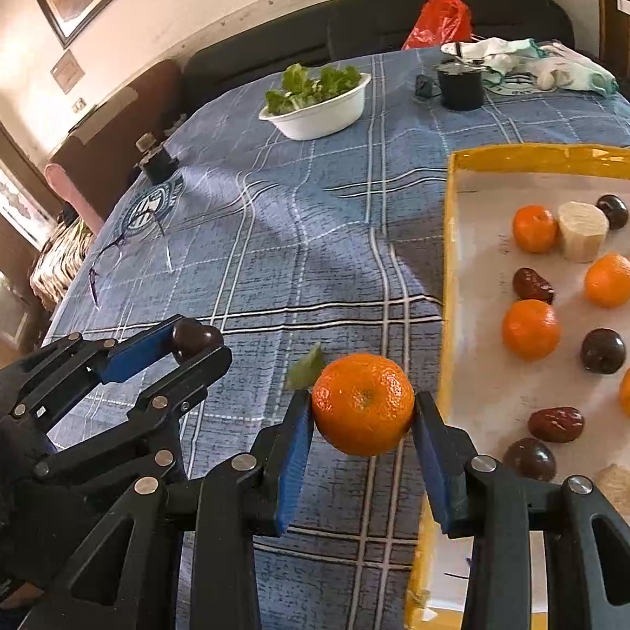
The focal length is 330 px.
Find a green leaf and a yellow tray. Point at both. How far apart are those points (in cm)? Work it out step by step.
Green leaf: pixel (305, 366), depth ≈ 22.7 cm
Yellow tray: pixel (553, 157), depth ≈ 21.7 cm
Offset in the image plane ≈ 25.7 cm
Depth offset = 22.7 - 21.7 = 1.0 cm
Distance = √(offset in the image plane² + depth offset²) = √(25.7² + 1.0²) = 25.7 cm
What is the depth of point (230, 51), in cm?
118.1
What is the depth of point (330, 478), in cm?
17.8
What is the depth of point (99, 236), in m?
0.46
